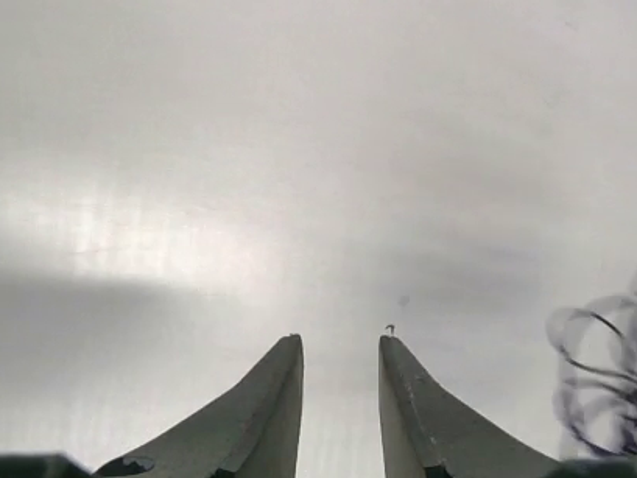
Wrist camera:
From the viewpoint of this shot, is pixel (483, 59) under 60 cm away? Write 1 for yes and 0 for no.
1
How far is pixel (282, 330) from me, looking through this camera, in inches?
9.1 in
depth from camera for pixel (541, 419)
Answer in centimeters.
31.7 cm
